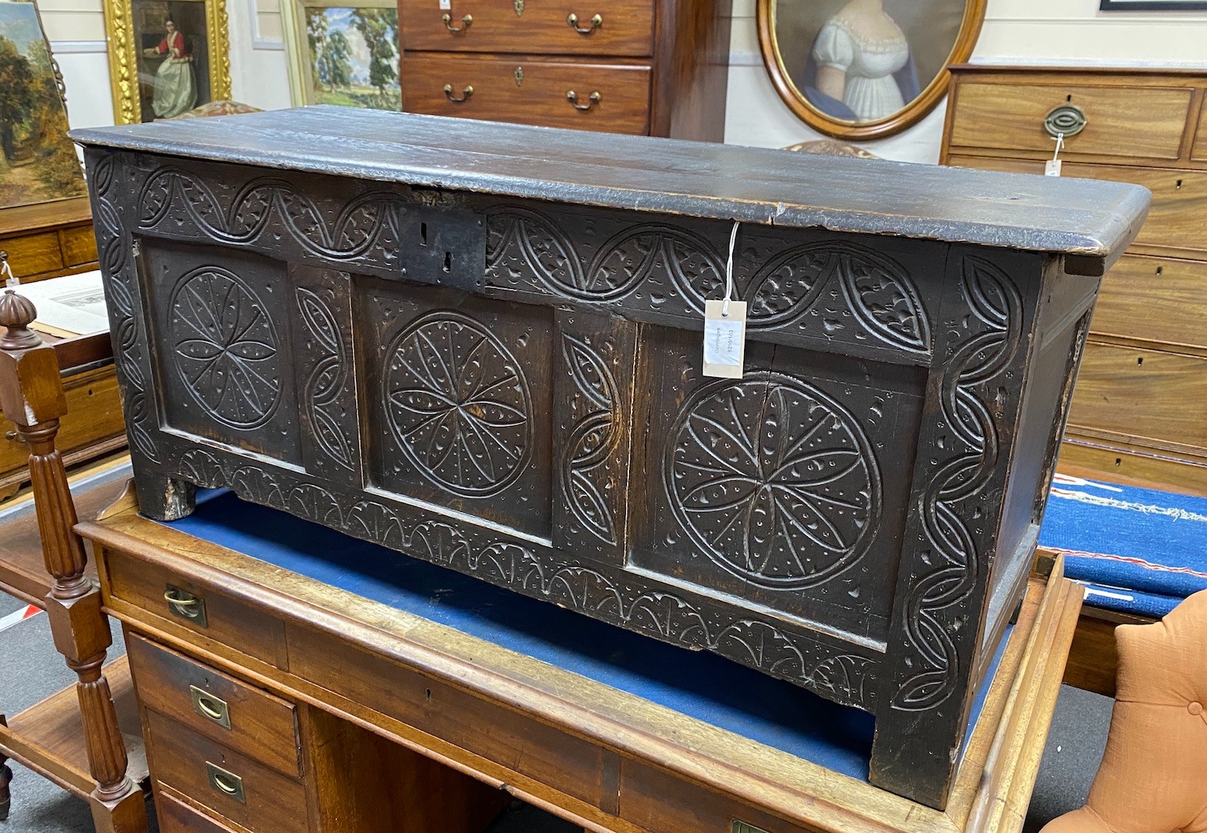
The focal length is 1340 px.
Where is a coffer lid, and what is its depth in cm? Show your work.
Position in the image: (670, 179)
Edge pixels: (76, 135), (1141, 222)
Apparent size = √((1141 - 76)² + (222 - 135)²) = 1069 px
True size ≈ 109.0 cm
Depth = focal length · true size / apparent size = 1340 · 109.0 / 1069 = 136.6 cm
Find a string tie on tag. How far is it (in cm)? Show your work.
Position in the image: (729, 272)
Edge pixels: (724, 316), (735, 220)
Apparent size = √((735 - 724)² + (316 - 220)²) = 97 px
True size ≈ 9.0 cm
Depth = focal length · true size / apparent size = 1340 · 9.0 / 97 = 124.3 cm
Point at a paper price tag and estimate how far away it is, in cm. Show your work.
Position in the image: (724, 339)
Edge pixels: (723, 302), (724, 378)
Apparent size = √((724 - 723)² + (378 - 302)²) = 76 px
True size ≈ 7.2 cm
Depth = focal length · true size / apparent size = 1340 · 7.2 / 76 = 126.9 cm
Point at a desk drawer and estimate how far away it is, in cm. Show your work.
Position in the image: (454, 716)
Edge pixels: (290, 644), (613, 783)
Apparent size = √((613 - 290)² + (783 - 644)²) = 352 px
True size ≈ 39.3 cm
Depth = focal length · true size / apparent size = 1340 · 39.3 / 352 = 149.6 cm
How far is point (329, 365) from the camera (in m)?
1.53
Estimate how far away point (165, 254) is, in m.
1.62
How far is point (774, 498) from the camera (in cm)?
129.6
